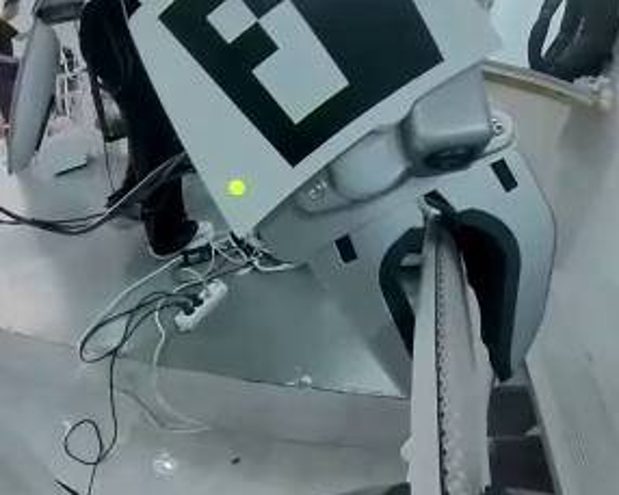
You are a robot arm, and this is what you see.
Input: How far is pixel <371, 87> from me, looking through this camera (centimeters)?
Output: 8.8 centimeters
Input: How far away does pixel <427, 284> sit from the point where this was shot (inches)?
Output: 5.2 inches
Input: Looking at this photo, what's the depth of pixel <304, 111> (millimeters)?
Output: 92 millimeters
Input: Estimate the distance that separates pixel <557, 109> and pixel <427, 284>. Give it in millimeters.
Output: 877 millimeters
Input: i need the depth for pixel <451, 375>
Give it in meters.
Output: 0.103 meters
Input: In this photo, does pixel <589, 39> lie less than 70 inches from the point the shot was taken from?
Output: yes
